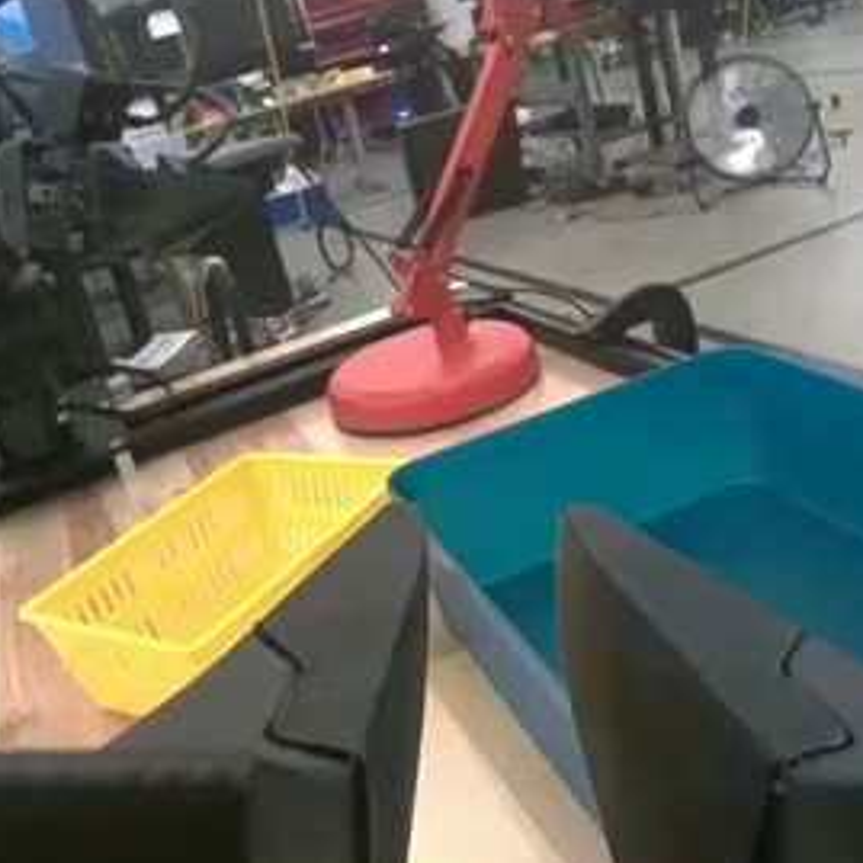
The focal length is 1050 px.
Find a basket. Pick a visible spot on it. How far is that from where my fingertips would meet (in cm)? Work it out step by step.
Where the fingertips would meet: at (498, 540), depth ≈ 10.9 cm
Basket: at (158, 601), depth ≈ 49.6 cm
Ahead = object depth − fingertip depth = 49.6 − 10.9 = 38.7 cm
Right of the fingertips ≈ -12.3 cm
Down from the fingertips ≈ 9.5 cm
Distance = √(ahead² + right² + down²) = √(38.7² + (-12.3)² + 9.5²) = 41.7 cm
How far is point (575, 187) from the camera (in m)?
4.863
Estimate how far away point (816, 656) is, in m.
0.072
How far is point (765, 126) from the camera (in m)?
4.416
